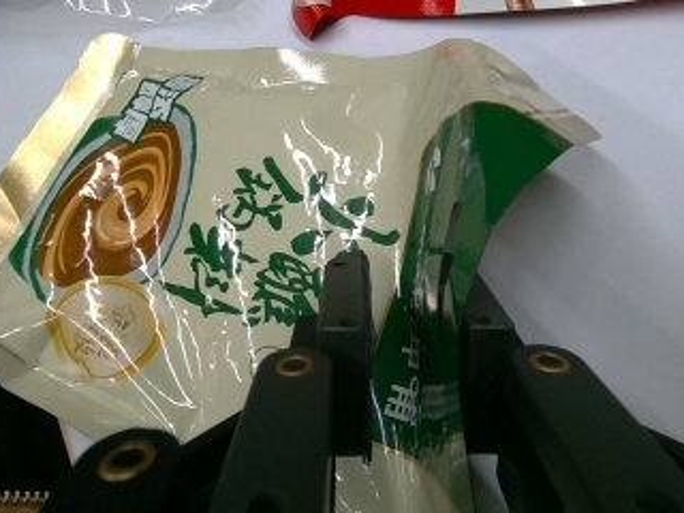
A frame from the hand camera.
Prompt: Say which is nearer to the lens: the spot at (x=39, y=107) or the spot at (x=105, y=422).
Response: the spot at (x=105, y=422)

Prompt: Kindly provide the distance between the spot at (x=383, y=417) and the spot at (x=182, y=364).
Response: approximately 59 mm

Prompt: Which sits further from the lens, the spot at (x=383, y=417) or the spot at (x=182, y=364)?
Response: the spot at (x=182, y=364)

